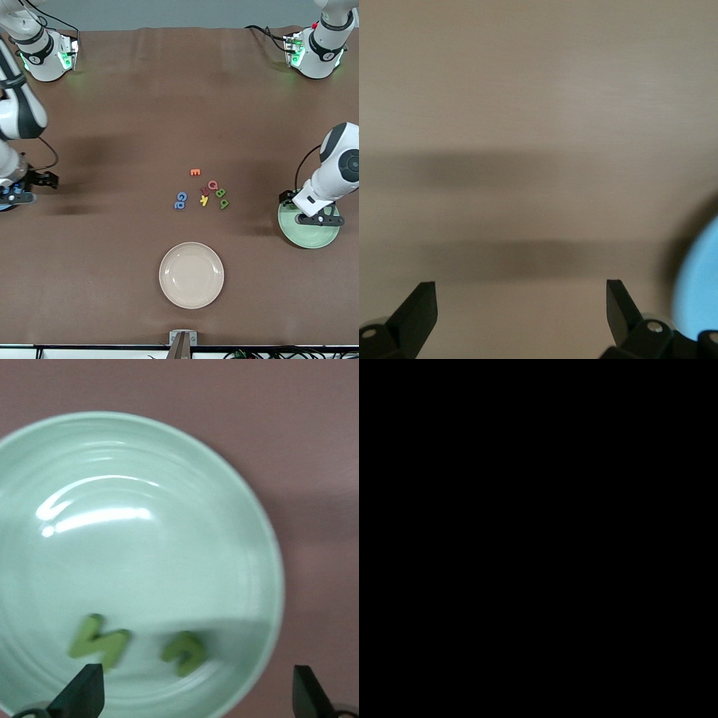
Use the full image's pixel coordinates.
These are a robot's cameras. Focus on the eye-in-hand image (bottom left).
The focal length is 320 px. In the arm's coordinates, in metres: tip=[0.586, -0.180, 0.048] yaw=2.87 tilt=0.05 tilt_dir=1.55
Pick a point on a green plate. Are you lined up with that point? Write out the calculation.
Green plate: at (224, 508)
Where the gripper would land: (201, 648)
Offset right in the image ≈ 0.017 m
Offset up in the image ≈ 0.089 m
Image right, in the arm's axes = (cos(yaw), sin(yaw)) = (cos(2.87), sin(2.87)) = (-0.963, 0.268)
Image up, in the arm's axes = (-sin(yaw), cos(yaw)) = (-0.268, -0.963)
Move = offset right × image right + offset up × image up = 0.017 × (-0.963, 0.268) + 0.089 × (-0.268, -0.963) = (-0.040, -0.081) m
Goal = tip + move = (0.586, -0.180) + (-0.040, -0.081) = (0.546, -0.261) m
Distance to move = √((-0.040)² + (-0.081)²) = 0.090 m
Lined up (within 0.02 m)? 0.090 ≥ 0.02, so no
